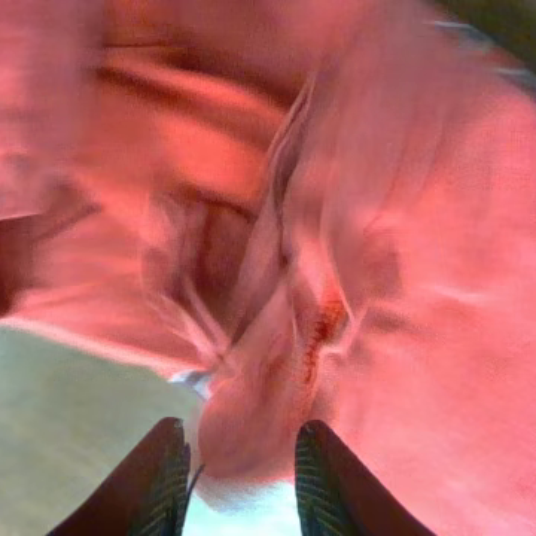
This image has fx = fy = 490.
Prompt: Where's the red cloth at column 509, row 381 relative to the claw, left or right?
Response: right

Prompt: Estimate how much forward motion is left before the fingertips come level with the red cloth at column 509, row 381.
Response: approximately 0.042 m

